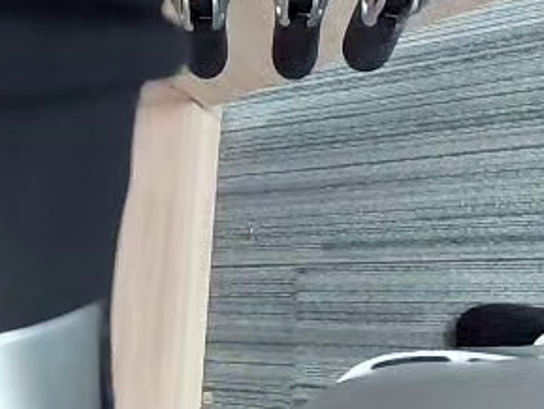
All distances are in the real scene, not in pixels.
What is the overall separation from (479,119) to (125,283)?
459mm

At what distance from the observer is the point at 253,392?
678 mm

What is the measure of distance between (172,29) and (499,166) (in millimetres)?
636

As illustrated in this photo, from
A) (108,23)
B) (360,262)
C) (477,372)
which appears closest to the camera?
(108,23)

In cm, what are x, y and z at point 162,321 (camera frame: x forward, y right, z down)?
(66.8, -13.1, 13.9)

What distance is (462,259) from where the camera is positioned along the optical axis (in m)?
0.637

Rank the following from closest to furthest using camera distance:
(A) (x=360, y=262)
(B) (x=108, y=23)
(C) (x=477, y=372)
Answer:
(B) (x=108, y=23)
(C) (x=477, y=372)
(A) (x=360, y=262)

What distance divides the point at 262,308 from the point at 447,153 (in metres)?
0.281

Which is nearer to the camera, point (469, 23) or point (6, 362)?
point (6, 362)

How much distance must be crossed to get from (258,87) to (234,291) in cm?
26.2

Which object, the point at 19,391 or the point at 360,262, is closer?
the point at 19,391

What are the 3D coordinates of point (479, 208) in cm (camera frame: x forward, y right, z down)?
(64.3, 22.2, 0.4)

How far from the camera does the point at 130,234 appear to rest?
2.327 feet

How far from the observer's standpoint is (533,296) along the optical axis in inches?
23.77

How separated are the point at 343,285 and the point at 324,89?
9.98 inches

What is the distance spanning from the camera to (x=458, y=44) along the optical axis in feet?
2.285

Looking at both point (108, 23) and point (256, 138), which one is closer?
point (108, 23)

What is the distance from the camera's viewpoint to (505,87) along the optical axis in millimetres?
665

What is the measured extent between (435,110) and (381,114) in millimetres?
62

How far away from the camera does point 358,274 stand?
67.1 centimetres

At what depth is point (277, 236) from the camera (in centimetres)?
71.8

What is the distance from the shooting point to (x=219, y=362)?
0.702 m

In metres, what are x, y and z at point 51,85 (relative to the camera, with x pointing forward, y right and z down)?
(0.059, -0.024, -0.013)
